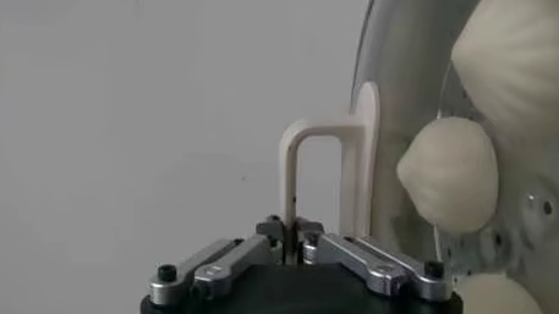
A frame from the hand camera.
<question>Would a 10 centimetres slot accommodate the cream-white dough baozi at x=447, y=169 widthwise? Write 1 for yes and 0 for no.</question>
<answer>1</answer>
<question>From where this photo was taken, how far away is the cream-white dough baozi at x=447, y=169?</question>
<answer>251 millimetres</answer>
